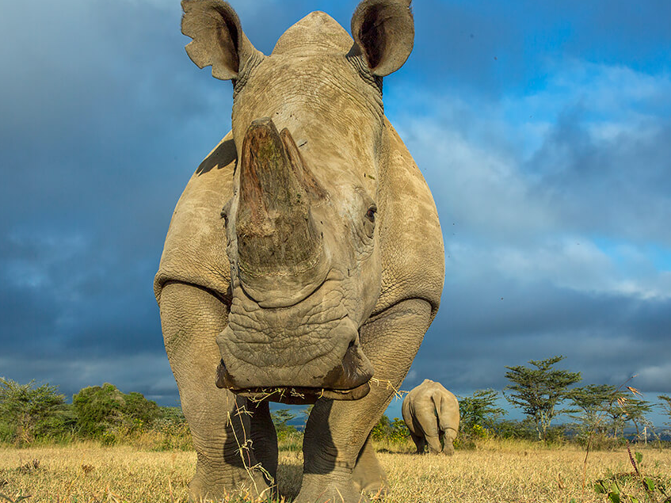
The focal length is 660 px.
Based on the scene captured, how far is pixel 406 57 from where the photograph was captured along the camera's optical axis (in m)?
4.16

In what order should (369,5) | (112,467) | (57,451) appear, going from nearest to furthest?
(369,5)
(112,467)
(57,451)

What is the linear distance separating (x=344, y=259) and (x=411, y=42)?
74.7 inches

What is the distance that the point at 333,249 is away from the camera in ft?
9.15

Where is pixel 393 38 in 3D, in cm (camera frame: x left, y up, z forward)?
(-36, 133, 416)

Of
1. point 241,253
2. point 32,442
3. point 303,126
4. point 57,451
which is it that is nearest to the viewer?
point 241,253

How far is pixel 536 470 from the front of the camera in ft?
23.6

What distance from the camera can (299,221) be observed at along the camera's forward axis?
8.43 ft

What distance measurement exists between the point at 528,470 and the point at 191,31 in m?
5.81

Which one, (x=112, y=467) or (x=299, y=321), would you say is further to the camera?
(x=112, y=467)

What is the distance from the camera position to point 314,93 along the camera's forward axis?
12.2 feet

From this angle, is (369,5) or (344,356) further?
(369,5)

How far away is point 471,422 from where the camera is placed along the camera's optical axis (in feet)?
66.8

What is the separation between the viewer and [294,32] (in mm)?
4645

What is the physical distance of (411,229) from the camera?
439 centimetres

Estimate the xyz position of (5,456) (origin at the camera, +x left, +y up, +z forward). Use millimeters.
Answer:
(4876, -3033, 9555)

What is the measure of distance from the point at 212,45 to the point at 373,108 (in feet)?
3.69

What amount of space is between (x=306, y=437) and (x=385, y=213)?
1.54 meters

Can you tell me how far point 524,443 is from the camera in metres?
15.5

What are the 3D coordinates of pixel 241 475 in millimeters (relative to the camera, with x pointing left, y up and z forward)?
(597, -1417, 4117)

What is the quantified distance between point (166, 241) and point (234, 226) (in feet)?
4.77

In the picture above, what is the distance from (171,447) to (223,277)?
912cm

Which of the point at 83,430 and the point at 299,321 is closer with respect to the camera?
the point at 299,321
